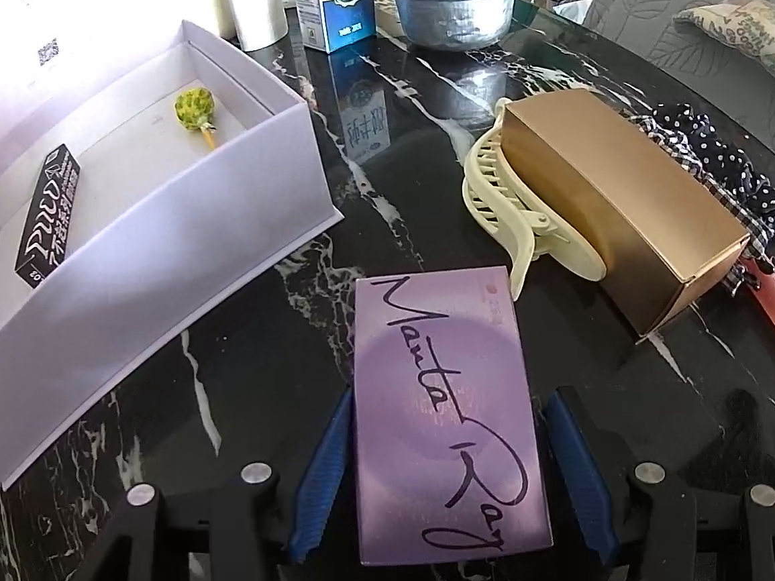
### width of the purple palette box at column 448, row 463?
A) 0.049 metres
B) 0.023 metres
A)

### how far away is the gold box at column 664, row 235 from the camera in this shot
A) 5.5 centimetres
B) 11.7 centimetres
B)

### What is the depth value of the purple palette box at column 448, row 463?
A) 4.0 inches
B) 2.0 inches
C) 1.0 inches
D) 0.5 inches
A)

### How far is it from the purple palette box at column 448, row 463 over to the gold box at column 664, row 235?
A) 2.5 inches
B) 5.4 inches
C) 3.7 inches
C)

